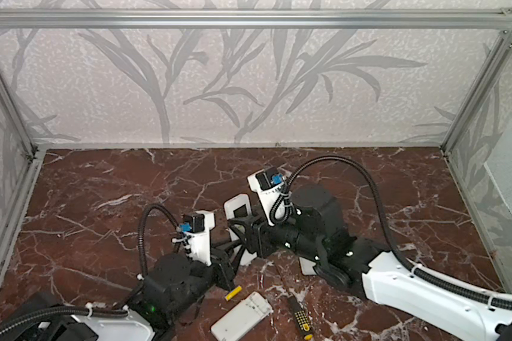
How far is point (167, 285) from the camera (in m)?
0.663
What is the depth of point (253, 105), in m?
1.192
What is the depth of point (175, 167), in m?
1.207
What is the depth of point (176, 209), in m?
1.114
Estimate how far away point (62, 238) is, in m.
1.062
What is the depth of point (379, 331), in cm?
91.0
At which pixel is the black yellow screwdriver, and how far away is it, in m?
(303, 322), 0.897 m
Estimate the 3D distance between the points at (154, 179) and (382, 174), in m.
0.617
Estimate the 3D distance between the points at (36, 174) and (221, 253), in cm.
69.0
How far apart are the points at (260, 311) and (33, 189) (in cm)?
67.3
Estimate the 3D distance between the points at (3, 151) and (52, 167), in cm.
12.7
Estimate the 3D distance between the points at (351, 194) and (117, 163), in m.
0.637
